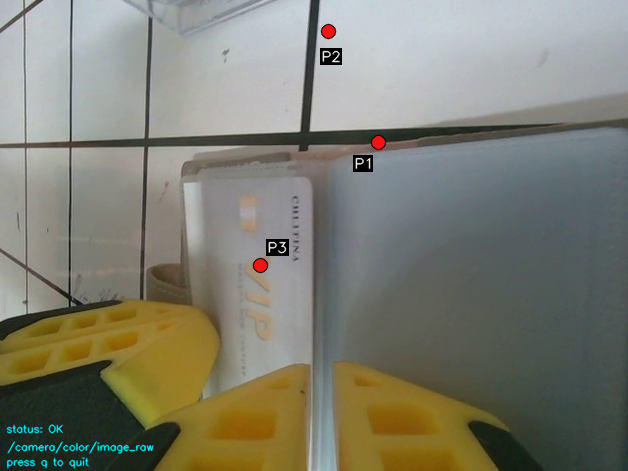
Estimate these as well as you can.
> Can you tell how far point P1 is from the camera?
4.0 inches
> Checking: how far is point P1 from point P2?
1.5 inches
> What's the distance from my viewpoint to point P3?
4.6 inches
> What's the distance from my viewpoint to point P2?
4.3 inches
